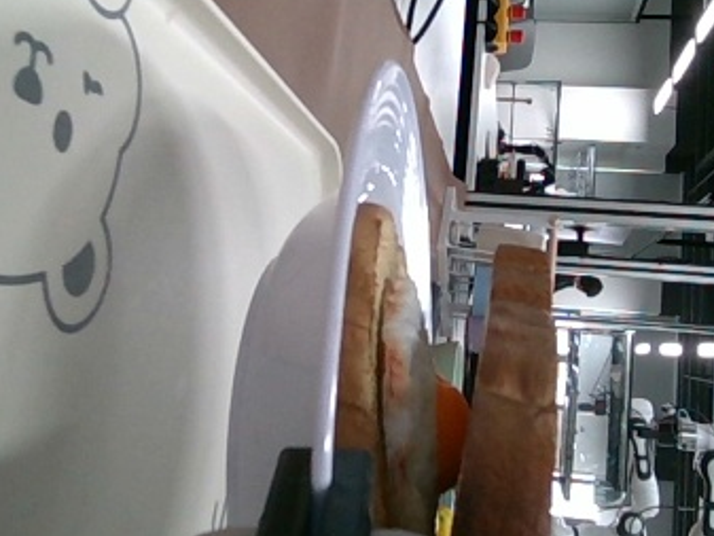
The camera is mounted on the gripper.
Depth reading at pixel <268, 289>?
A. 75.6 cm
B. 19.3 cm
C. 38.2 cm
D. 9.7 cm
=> B
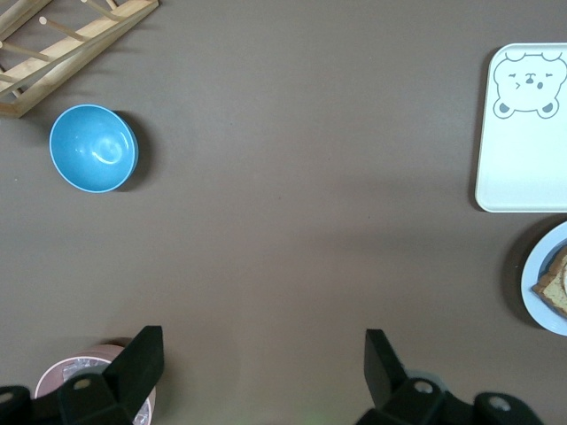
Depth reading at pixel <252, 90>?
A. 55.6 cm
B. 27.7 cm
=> A
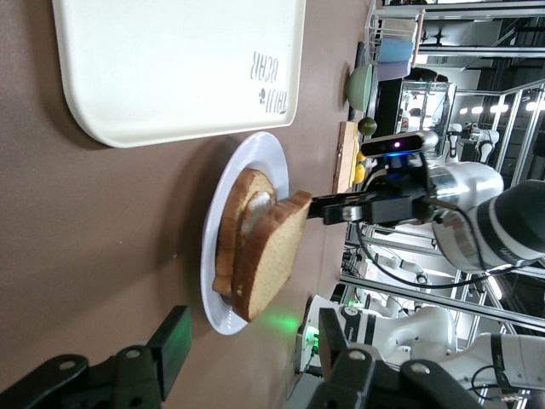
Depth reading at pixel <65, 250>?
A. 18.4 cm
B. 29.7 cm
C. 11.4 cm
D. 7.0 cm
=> A
